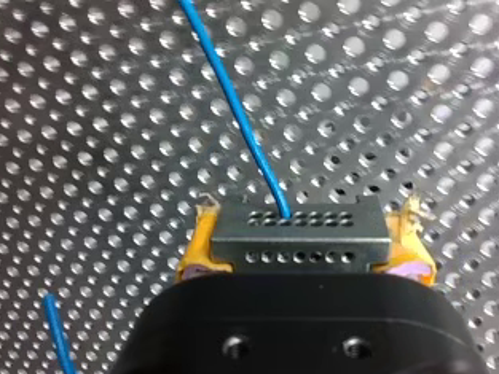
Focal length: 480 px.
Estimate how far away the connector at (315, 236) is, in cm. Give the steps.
Actual size ~ 4.2 cm
Endpoints: (210, 241), (387, 233)
Size in pixels = sqrt((387 - 210)**2 + (241 - 233)**2) = 177 px
Depth = focal length * actual size / size in pixels = 480 * 4.2 / 177 = 11.4 cm
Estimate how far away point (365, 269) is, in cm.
11.6
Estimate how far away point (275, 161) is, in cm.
27.8
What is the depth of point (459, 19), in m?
0.226
